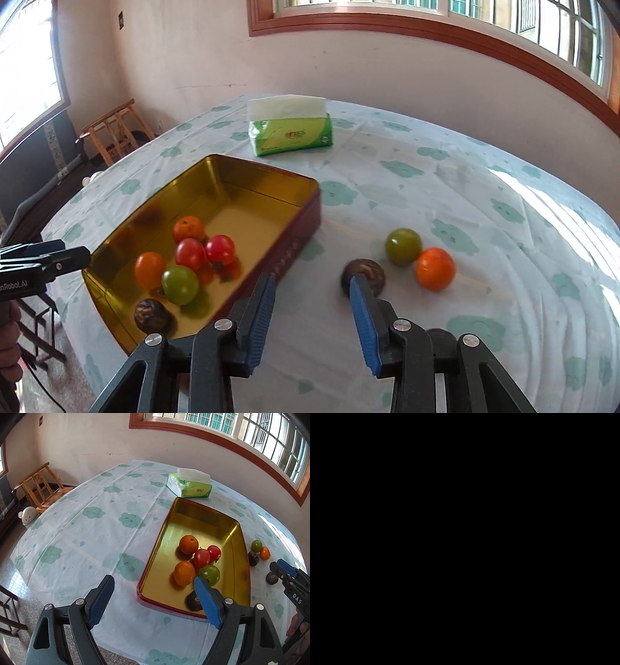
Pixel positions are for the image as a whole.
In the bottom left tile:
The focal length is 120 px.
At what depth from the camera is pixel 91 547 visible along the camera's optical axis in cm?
21.3

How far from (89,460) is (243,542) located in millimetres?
1424

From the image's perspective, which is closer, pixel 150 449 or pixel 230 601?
pixel 230 601

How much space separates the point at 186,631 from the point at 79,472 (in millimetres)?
1661

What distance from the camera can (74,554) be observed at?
0.648ft

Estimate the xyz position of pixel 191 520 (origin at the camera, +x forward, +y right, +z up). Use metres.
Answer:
(0.298, 0.093, 0.047)

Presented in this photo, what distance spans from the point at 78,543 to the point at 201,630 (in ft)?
0.910

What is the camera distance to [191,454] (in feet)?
2.190

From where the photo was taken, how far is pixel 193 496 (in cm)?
36.9

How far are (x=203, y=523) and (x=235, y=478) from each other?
2.223 ft

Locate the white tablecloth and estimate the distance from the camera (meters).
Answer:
(91, 532), 0.237 meters

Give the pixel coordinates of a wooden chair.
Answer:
(41, 487)

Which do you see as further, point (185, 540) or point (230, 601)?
point (185, 540)

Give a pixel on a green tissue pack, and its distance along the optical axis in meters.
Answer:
(189, 485), 0.335 meters

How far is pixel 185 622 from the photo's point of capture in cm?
15.1

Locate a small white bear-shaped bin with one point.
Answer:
(28, 515)

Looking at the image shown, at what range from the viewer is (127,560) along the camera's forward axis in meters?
0.208

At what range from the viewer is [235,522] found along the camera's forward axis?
255 millimetres

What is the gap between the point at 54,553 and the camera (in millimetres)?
191

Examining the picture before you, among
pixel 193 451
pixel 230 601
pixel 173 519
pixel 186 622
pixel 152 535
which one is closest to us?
pixel 230 601

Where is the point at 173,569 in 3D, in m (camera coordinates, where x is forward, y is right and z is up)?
(0.208, 0.032, -0.053)
